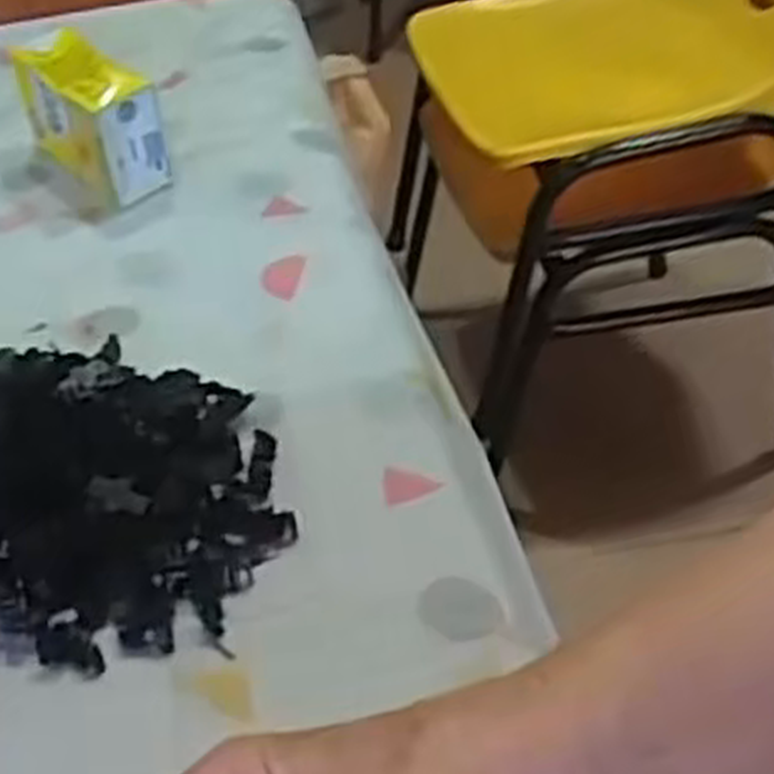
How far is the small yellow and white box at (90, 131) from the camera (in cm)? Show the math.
Opposite edges: (63, 28), (123, 210)
Physical span ≈ 11.5 cm
Span in the image = √((123 - 63)² + (210 - 28)²) = 192 px
Focal length ≈ 1210 px
Distance from the camera = focal length × physical span / span in the image = 1210 × 11.5 / 192 = 72.5 cm
